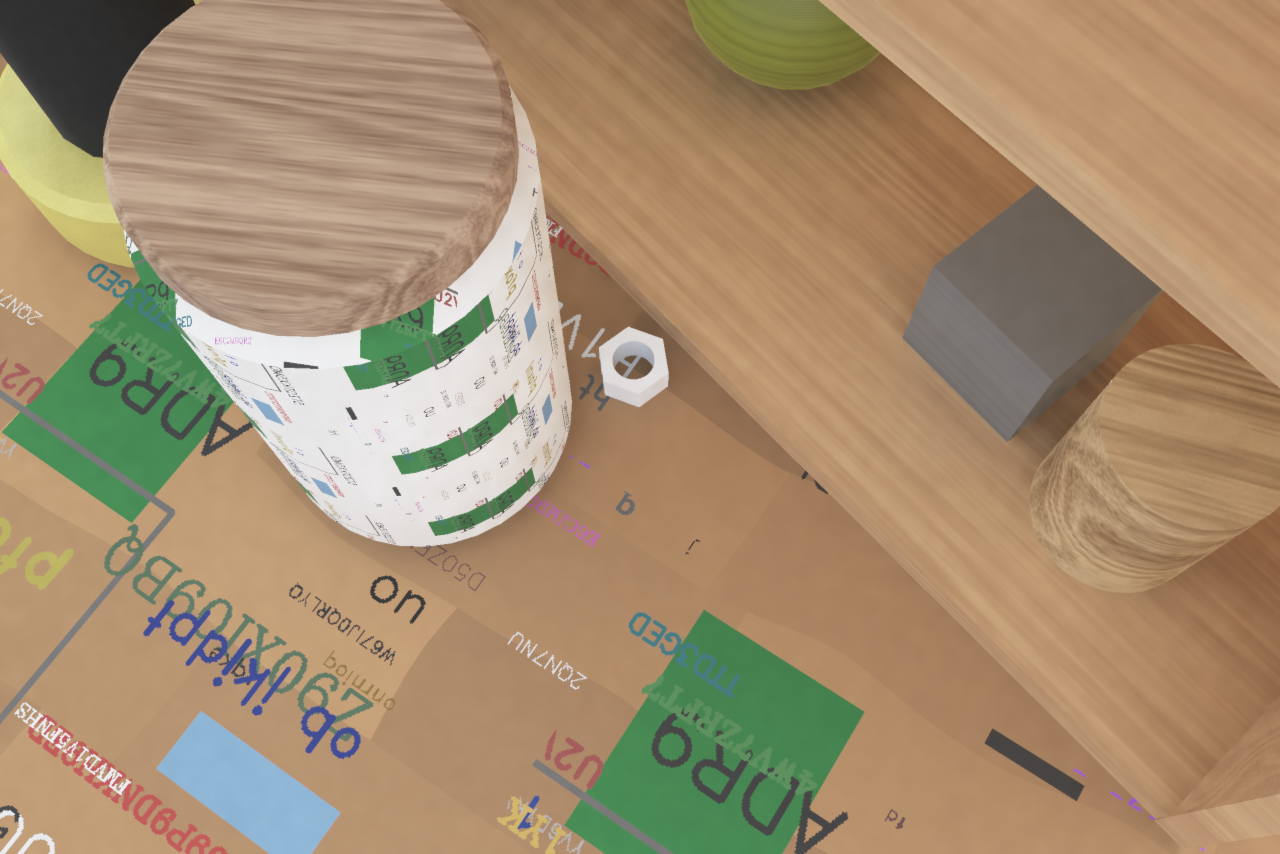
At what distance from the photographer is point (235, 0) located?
0.246 meters

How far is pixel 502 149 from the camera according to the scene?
0.233 metres

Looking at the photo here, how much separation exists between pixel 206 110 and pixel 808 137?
0.697 ft

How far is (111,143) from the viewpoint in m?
0.233

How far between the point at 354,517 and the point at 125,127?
0.422 ft

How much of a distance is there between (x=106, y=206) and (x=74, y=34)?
5.8 cm

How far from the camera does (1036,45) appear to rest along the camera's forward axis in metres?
0.192

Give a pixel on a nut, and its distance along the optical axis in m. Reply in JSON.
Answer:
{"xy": [632, 347], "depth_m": 0.372}

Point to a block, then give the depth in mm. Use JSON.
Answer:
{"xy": [1026, 311], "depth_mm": 324}

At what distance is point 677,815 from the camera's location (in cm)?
32.8

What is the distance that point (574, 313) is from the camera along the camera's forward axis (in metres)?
0.383

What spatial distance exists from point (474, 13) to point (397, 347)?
215 mm

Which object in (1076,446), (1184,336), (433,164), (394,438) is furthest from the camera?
(1184,336)

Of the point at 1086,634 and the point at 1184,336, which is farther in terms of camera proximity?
the point at 1184,336

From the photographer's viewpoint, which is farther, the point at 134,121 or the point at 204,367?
the point at 204,367

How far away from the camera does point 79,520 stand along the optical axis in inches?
14.14

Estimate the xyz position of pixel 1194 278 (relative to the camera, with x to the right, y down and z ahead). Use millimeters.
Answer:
(80, -22, 180)

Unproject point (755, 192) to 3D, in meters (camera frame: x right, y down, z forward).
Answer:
(0.036, -0.073, 0.388)

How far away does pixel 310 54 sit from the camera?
0.241 meters
